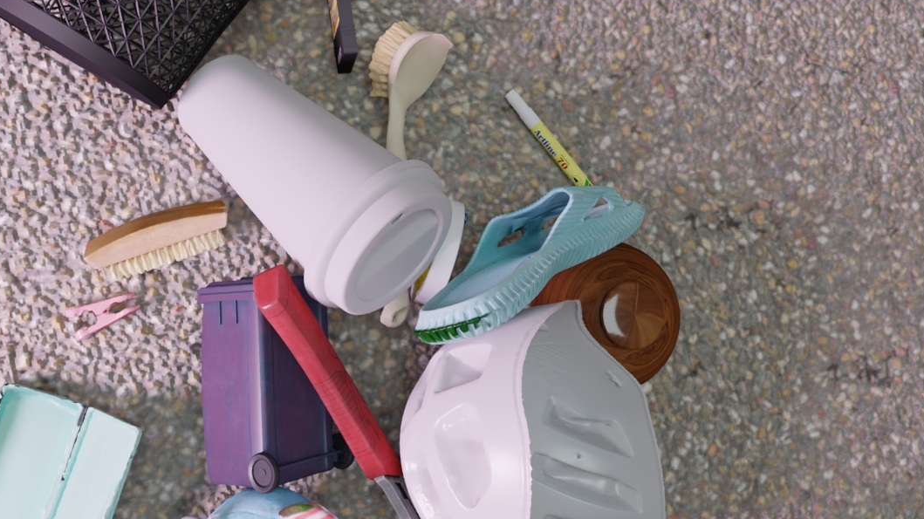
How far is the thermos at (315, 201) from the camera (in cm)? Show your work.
Opposite edges: (225, 56), (406, 291)
True span parallel to the image plane ≈ 23.4 cm
Span in the image = √((406 - 225)² + (291 - 56)²) = 297 px
Focal length ≈ 800 px
Distance from the camera = focal length · true span / span in the image = 800 · 23.4 / 297 = 63.0 cm
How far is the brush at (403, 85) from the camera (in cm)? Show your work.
Opposite edges: (408, 23), (422, 302)
True span parallel to the image plane ≈ 24.4 cm
Span in the image = √((422 - 408)² + (302 - 23)²) = 279 px
Distance from the camera = focal length · true span / span in the image = 800 · 24.4 / 279 = 70.0 cm
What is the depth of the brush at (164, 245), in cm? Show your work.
Opposite edges: (85, 262), (227, 216)
True span parallel to the image plane ≈ 12.4 cm
Span in the image = √((227 - 85)² + (262 - 216)²) = 149 px
Distance from the camera = focal length · true span / span in the image = 800 · 12.4 / 149 = 66.6 cm
